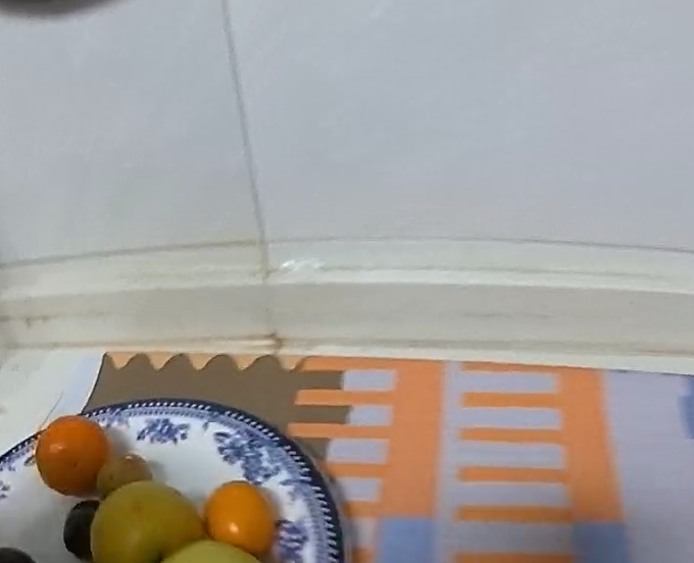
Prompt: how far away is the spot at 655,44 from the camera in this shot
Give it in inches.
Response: 10.8 inches

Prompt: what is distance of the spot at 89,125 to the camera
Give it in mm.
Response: 345 millimeters

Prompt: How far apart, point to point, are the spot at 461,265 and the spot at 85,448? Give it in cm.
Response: 22.5 centimeters

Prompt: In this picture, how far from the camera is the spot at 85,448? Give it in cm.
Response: 27.6 centimeters

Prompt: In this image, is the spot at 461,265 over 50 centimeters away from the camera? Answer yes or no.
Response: no

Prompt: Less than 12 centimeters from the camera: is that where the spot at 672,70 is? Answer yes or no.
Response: no

